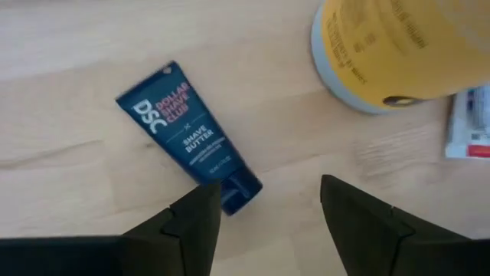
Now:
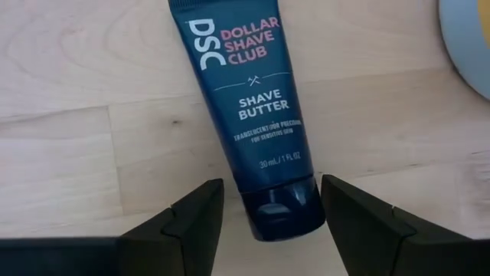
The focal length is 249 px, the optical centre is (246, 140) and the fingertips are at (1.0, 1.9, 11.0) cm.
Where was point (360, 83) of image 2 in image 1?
[262, 108]
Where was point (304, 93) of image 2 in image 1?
[223, 119]
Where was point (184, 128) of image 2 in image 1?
[155, 149]
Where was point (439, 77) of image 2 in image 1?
[321, 96]
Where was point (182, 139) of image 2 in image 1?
[154, 157]
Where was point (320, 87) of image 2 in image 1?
[233, 115]
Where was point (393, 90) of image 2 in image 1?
[287, 108]
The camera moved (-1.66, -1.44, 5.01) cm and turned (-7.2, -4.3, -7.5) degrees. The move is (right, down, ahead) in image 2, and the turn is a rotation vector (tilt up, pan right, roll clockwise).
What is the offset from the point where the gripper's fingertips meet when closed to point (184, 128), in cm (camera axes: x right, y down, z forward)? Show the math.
In image 1: (155, 149)
Lens distortion: small
With the camera's turn undone = (155, 149) rotated by (7.2, 4.3, 7.5) degrees = (177, 107)
Parallax in y = 107 - 128 = -21 px
Pixels from centre = 107 - 140 = -33 px
Depth = (focal length * move down - pixels from centre * move ahead) / parallax = (249 * (-1.44) - (-33) * 5.01) / (-21) = (-358.56 - (-165.33)) / (-21) = -193.23 / (-21) = 9.2 cm
Right of the camera = (x - centre x) * depth / focal length = (184 - 246) * 9.2 / 249 = -2.3 cm
Down from the camera = (y - centre y) * depth / focal length = (128 - 140) * 9.2 / 249 = -0.4 cm
Offset = (right, down, depth) - fingertips = (-2.3, -0.4, 9.2) - (1.0, 1.9, 11.0) = (-3.3, -2.3, -1.8) cm
Between the fingers? no
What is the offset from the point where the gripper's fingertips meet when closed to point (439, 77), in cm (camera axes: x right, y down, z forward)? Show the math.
In image 1: (321, 96)
Lens distortion: small
With the camera's turn undone = (321, 96) rotated by (7.2, 4.3, 7.5) degrees = (352, 73)
Parallax in x = 352 - 439 = -87 px
Pixels from centre = 352 - 246 = 106 px
Depth = (focal length * move right - pixels from centre * move ahead) / parallax = (249 * (-1.66) - 106 * 5.01) / (-87) = (-413.34 - 531.06) / (-87) = -944.4 / (-87) = 10.9 cm
Right of the camera ~ 8.6 cm
Down from the camera ~ -2.8 cm
Offset = (right, down, depth) - fingertips = (8.6, -2.8, 10.9) - (1.0, 1.9, 11.0) = (7.6, -4.7, -0.1) cm
Between the fingers? no
